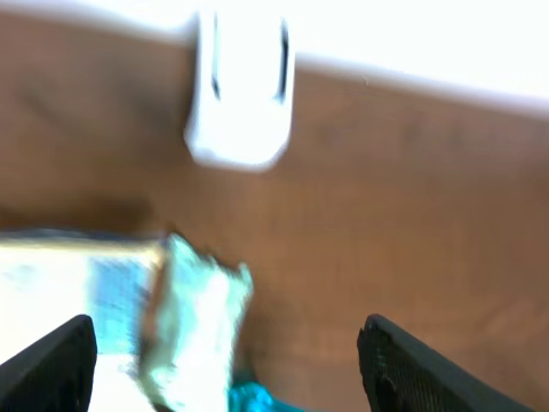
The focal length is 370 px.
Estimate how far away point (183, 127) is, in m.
0.393
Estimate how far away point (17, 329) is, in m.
0.248
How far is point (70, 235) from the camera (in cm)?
31.8
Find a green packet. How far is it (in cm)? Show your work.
Position in the image: (207, 290)
Endpoints: (155, 318), (237, 335)
Size in pixels = sqrt((237 - 155)^2 + (335 - 318)^2) = 84 px
Real size ≈ 7.1 cm
Depth = focal length * real size / size in pixels = 370 * 7.1 / 84 = 31.3 cm
